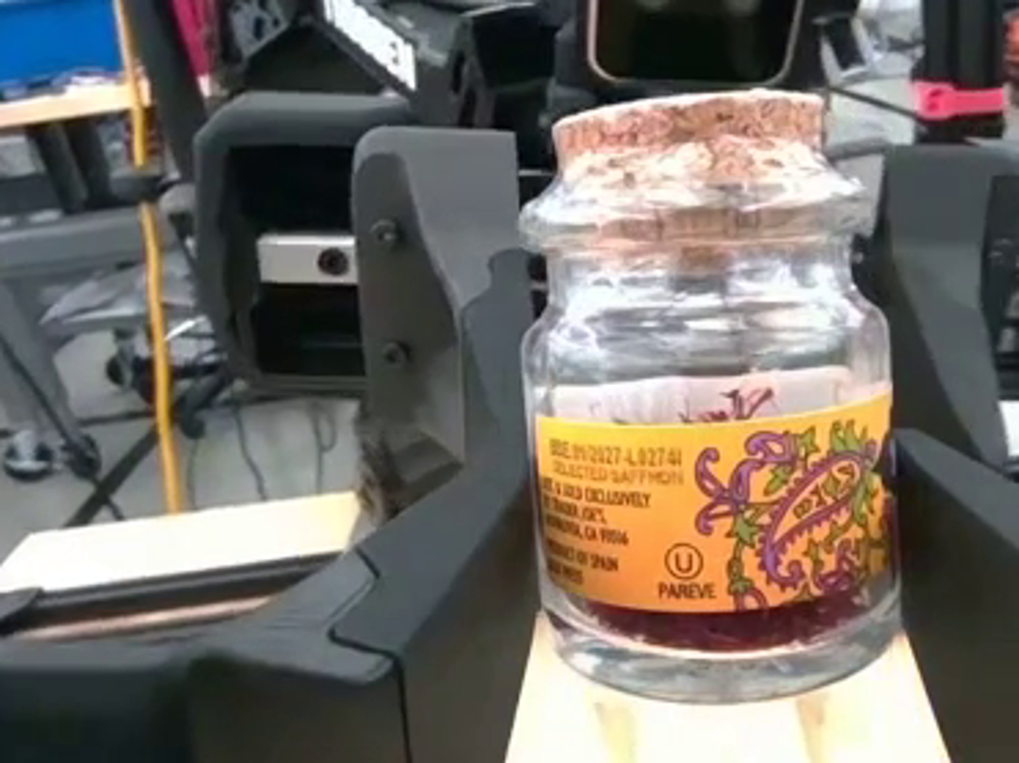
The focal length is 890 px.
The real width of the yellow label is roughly 18 millimeters.
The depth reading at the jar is 82 millimeters.
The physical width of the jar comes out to 37 millimeters.
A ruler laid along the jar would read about 58 millimeters.
